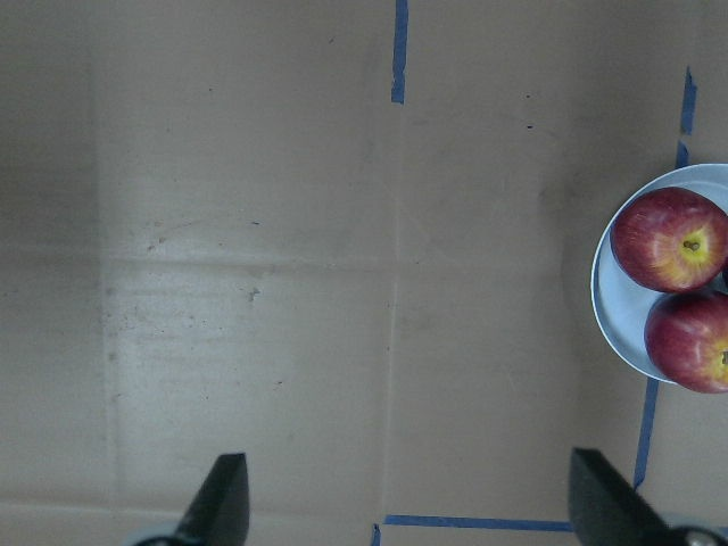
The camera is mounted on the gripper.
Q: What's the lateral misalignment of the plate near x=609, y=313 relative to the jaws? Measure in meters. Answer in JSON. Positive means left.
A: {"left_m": -0.194}
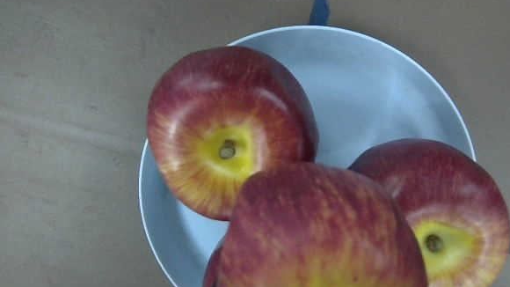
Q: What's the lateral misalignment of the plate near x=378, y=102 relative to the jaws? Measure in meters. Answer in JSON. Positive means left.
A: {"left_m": -0.040}
